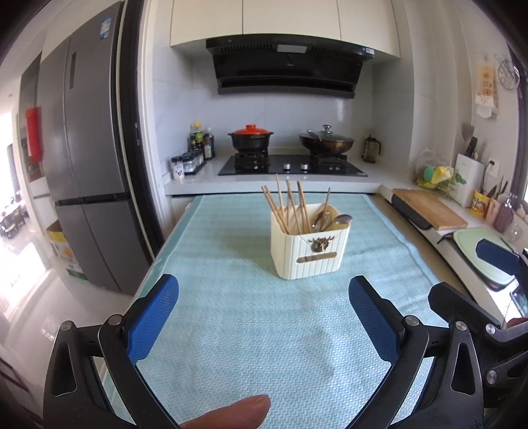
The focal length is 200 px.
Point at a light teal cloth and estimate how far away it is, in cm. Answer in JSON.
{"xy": [243, 331], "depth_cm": 34.0}
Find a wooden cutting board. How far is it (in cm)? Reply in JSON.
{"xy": [424, 203], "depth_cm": 61.9}
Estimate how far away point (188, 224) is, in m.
0.68
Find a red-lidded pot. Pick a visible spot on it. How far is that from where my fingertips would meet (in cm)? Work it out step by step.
Where the fingertips would meet: at (261, 271), depth: about 13.1 cm
Red-lidded pot: at (250, 139), depth: about 100.9 cm
Forward = object depth - fingertip depth = 100.9 - 13.1 = 87.8 cm
Right of the fingertips: about -6.2 cm
Down from the fingertips: about -44.7 cm
Distance = sqrt(forward^2 + right^2 + down^2) = sqrt(87.8^2 + (-6.2)^2 + (-44.7)^2) = 98.7 cm
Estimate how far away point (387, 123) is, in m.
1.03
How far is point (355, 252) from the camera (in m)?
0.53
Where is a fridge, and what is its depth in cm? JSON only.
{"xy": [92, 158], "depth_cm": 73.3}
